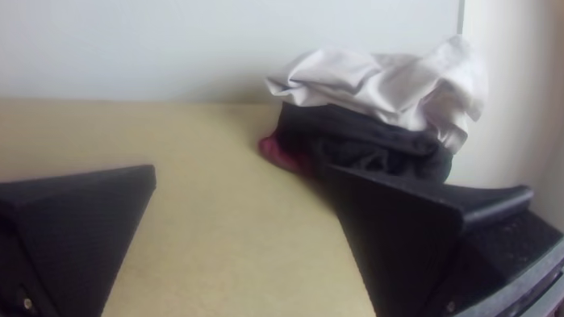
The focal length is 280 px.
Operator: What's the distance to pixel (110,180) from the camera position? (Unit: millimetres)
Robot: 70 mm
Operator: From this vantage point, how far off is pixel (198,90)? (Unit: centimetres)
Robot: 66.0 cm
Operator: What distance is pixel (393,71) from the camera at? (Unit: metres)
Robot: 0.307 m
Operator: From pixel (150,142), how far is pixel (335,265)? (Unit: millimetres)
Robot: 324 mm
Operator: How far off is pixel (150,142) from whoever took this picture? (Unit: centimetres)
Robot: 40.0 cm
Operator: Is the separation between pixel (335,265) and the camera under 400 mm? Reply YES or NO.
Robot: YES
